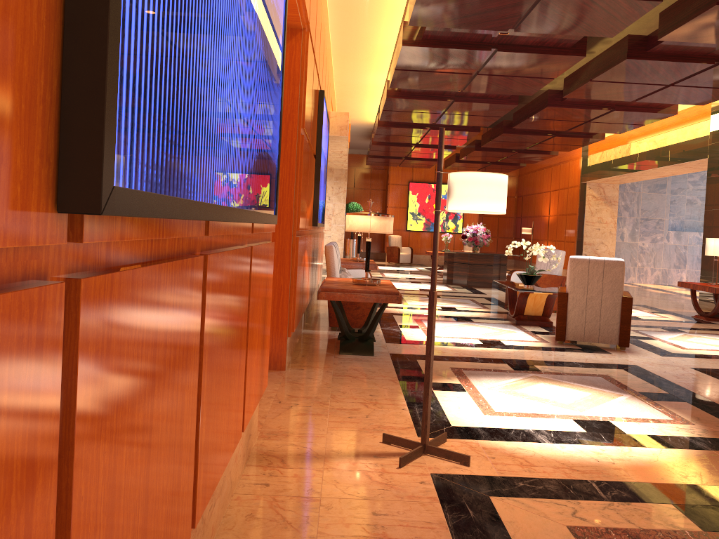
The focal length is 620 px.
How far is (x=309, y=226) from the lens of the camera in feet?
20.5

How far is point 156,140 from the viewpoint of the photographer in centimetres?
101

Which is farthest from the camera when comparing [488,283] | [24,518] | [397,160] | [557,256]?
[397,160]

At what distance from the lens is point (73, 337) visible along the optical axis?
880 millimetres

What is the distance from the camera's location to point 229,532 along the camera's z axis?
2267mm

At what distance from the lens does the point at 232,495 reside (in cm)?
257

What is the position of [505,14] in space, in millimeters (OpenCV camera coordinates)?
(1421, -2236, 6039)

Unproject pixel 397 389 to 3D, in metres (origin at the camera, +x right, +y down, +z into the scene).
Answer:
(0.27, 1.03, 4.44)

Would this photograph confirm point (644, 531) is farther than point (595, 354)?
No

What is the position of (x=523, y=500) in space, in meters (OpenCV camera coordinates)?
(0.71, 1.10, 2.68)

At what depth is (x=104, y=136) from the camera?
786 mm

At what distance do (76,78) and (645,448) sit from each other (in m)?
3.54

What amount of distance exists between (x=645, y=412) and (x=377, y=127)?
32.0ft

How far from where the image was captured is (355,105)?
50.7ft

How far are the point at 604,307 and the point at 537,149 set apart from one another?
9273mm

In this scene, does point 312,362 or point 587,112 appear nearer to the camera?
point 312,362

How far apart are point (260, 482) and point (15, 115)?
7.72 feet

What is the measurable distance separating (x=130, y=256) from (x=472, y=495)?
2.09m

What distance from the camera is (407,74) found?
8.53 metres

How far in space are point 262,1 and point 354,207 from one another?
17.2 m

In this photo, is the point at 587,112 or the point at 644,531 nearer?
the point at 644,531

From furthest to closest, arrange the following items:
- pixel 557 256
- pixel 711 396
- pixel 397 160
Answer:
pixel 397 160
pixel 557 256
pixel 711 396

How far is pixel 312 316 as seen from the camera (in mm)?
7766
